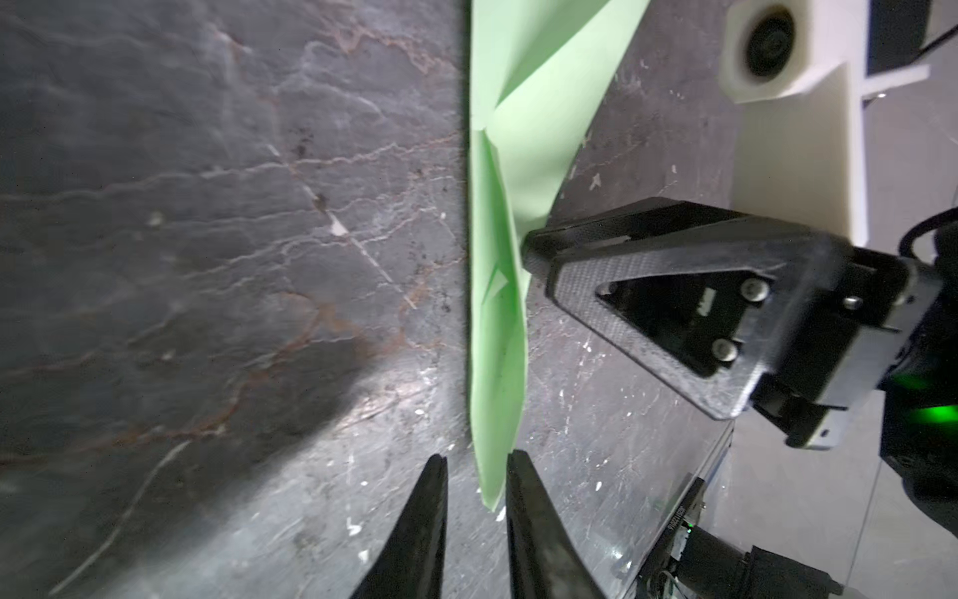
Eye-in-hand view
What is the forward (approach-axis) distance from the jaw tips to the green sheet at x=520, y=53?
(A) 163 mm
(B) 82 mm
B
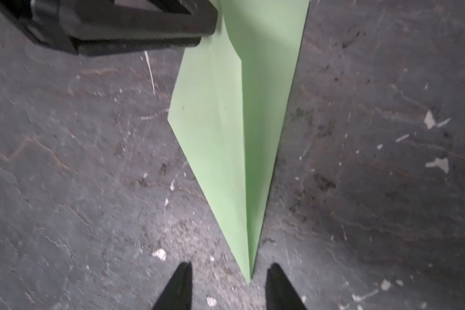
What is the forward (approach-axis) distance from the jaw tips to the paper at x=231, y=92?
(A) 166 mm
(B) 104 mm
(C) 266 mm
B
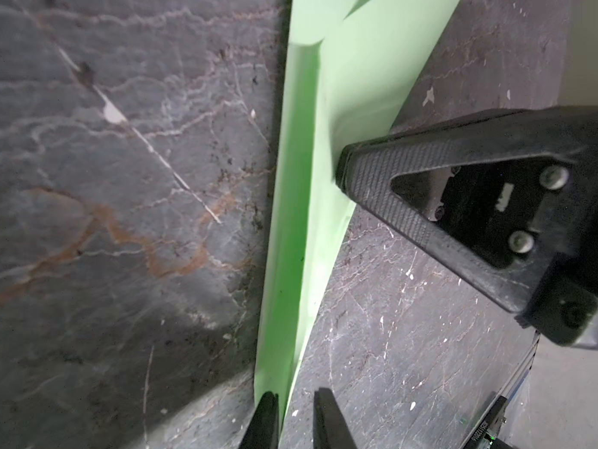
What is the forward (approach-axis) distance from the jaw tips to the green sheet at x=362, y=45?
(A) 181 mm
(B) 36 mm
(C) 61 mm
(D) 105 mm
C
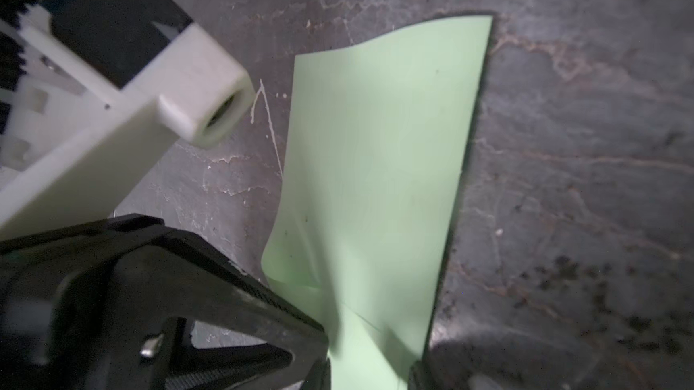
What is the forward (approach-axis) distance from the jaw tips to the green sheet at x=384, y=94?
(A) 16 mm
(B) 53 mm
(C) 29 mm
B
